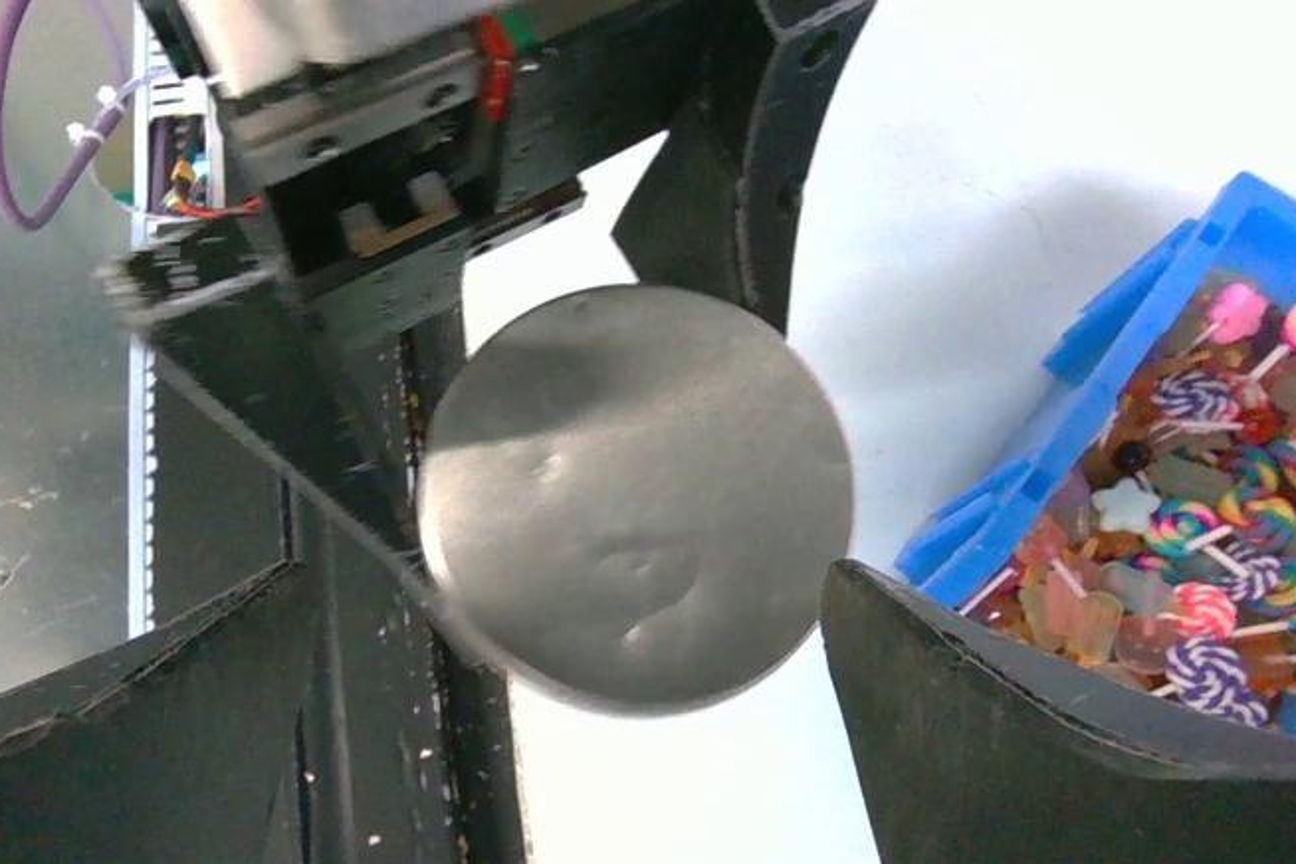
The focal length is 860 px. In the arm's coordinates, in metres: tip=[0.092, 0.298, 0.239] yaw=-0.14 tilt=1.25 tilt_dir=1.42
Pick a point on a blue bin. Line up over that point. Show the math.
Blue bin: at (1263, 238)
Spot straight below the gripper: (563, 582)
Gap right in the picture ≈ 0.279 m
Gap up in the picture ≈ 0.169 m
Picture right, in the arm's axes = (cos(yaw), sin(yaw)) = (cos(-0.14), sin(-0.14)) = (0.990, -0.140)
Picture up, in the arm's axes = (-sin(yaw), cos(yaw)) = (0.140, 0.990)
Move = gap right * picture right + gap up * picture up = 0.279 * (0.990, -0.140) + 0.169 * (0.140, 0.990) = (0.300, 0.128) m
Target = tip + move = (0.092, 0.298) + (0.300, 0.128) = (0.392, 0.426) m
Distance to move = sqrt(0.300^2 + 0.128^2) = 0.326 m
Already lined up (within 0.02 m)? 0.326 >= 0.02, so no
